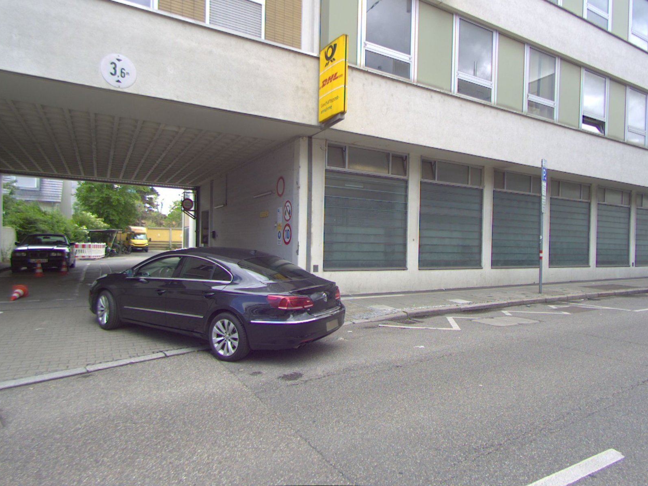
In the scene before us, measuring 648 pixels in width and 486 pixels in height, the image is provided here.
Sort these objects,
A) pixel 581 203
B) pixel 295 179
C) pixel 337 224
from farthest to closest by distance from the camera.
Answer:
pixel 581 203, pixel 337 224, pixel 295 179

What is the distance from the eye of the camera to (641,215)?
1963cm

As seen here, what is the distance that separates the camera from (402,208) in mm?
12214

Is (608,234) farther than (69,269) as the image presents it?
Yes

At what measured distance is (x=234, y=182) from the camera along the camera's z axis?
15.0 meters

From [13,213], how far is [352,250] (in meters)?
19.9

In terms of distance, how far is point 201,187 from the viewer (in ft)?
65.0

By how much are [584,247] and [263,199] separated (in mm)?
13964

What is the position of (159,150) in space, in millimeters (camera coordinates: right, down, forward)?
(-5240, -2844, 12668)

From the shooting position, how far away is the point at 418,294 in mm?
11034

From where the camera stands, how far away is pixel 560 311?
939 cm

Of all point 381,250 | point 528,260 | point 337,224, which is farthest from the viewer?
point 528,260

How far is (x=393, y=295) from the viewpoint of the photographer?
35.1ft

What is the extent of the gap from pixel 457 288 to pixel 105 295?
9746 mm

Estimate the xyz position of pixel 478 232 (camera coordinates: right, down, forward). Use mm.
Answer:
(5335, -344, 13836)

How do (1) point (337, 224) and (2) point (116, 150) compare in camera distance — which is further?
(2) point (116, 150)

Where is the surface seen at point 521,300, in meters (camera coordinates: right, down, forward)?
(5.48, 1.54, 11.12)

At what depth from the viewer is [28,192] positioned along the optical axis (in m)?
38.4

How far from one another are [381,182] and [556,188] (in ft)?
28.8

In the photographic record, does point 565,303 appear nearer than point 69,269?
Yes

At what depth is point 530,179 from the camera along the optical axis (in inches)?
623

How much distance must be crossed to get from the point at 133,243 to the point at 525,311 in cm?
4466

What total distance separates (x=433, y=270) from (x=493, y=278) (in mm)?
2895
